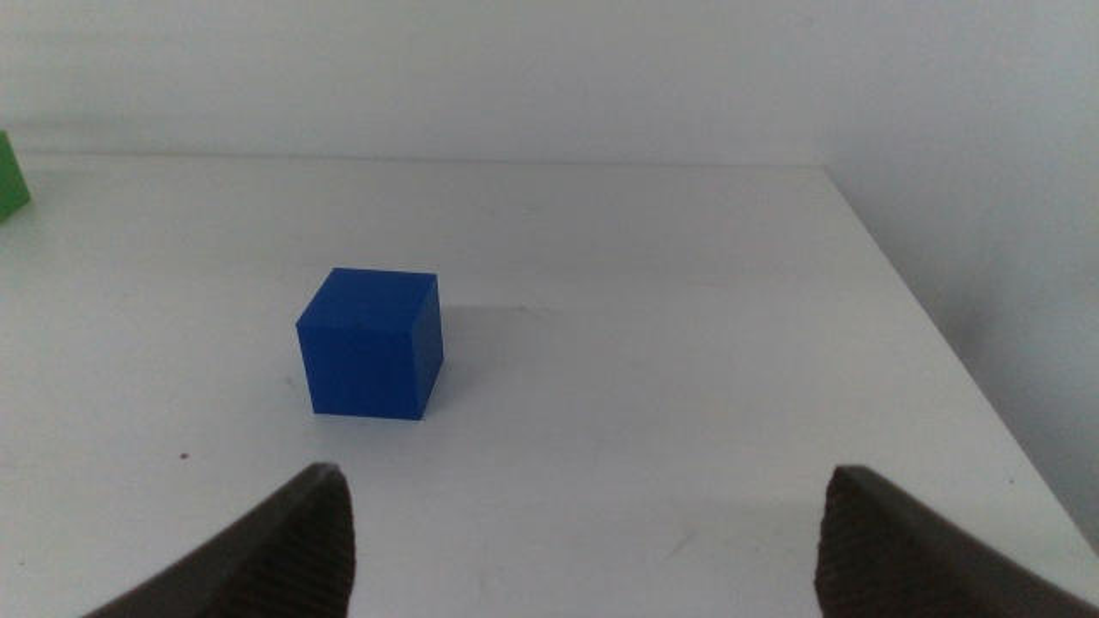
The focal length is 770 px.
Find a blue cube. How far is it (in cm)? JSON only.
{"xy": [368, 323], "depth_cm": 33.6}
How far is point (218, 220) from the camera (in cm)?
54.0
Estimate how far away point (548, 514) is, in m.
0.313
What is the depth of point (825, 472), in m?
0.334
